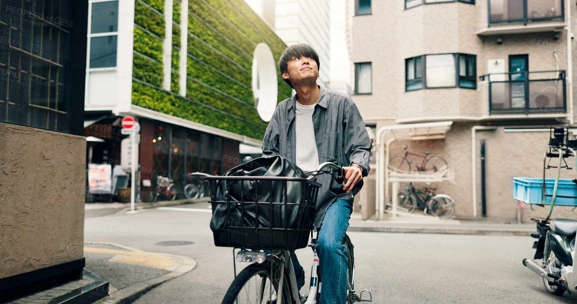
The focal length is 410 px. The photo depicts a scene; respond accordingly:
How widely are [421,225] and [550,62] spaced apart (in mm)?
8776

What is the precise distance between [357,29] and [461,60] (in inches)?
163

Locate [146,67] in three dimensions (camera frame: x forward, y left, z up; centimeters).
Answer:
(1755, 603, 359)

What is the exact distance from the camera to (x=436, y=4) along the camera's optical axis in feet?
49.5

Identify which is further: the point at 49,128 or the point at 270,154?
the point at 49,128

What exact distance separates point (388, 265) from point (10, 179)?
4.63 metres

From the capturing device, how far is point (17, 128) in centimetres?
327

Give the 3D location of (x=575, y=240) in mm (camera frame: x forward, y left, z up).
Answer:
(3760, -2609, -808)

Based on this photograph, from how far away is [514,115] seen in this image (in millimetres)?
14398

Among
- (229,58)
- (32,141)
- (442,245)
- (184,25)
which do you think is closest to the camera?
(32,141)

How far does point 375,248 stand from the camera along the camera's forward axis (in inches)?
289

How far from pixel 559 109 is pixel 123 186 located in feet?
54.1

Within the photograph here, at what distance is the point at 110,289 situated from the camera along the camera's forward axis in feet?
13.4

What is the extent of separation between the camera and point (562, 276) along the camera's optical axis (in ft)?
13.0

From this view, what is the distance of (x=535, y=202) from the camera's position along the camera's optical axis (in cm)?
441

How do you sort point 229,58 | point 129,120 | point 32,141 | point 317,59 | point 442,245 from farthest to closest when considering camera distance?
point 229,58 > point 129,120 > point 442,245 > point 32,141 > point 317,59

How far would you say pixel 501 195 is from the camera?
1428 centimetres

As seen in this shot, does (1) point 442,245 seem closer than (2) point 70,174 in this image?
No

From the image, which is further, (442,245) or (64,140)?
(442,245)

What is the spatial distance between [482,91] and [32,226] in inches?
582

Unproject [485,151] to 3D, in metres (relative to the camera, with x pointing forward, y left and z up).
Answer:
(14.72, -7.00, 0.01)

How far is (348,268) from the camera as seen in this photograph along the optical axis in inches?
106

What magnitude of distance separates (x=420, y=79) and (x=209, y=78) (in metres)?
12.1
